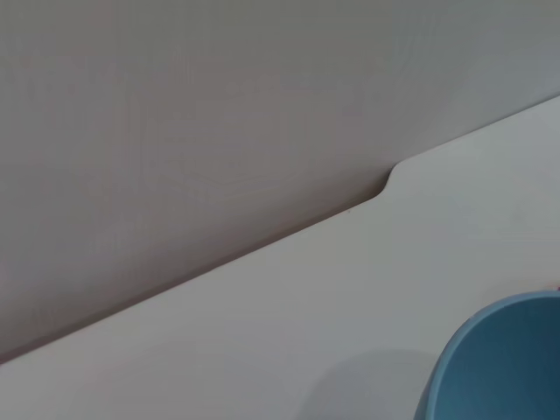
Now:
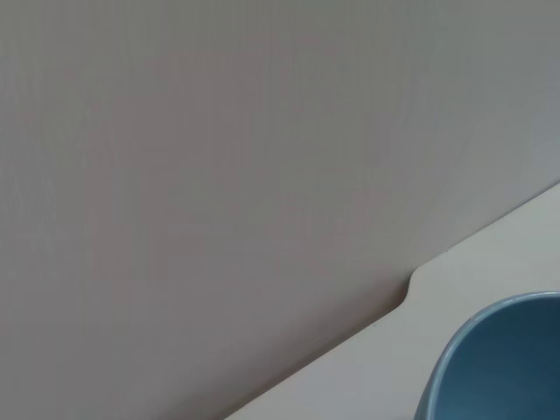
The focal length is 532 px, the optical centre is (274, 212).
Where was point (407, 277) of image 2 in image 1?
[389, 169]
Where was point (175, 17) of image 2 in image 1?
out of view
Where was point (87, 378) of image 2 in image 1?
[59, 221]
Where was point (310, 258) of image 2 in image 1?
[298, 135]
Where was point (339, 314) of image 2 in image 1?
[316, 196]
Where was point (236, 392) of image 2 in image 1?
[207, 256]
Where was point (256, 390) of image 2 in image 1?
[226, 257]
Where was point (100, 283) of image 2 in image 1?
[77, 124]
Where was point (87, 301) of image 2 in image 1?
[63, 142]
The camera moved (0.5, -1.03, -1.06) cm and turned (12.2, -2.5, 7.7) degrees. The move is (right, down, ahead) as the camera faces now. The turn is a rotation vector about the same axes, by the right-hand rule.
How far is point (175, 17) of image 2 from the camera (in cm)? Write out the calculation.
In image 1: out of view, so can't triangulate
Depth by eye ~ 24.0 cm
